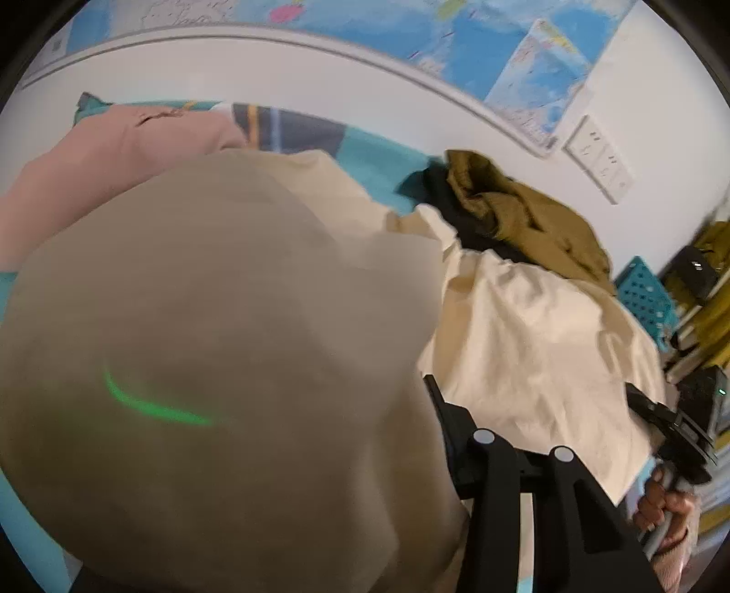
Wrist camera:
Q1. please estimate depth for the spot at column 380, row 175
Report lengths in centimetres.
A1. 32.9 centimetres

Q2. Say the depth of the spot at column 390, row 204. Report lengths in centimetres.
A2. 28.2 centimetres

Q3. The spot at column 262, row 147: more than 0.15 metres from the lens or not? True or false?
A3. true

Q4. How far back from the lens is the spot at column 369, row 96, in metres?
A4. 0.266 metres

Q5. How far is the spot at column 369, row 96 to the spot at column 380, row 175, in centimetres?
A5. 10.9 centimetres

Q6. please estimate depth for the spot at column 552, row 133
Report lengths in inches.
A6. 11.8 inches

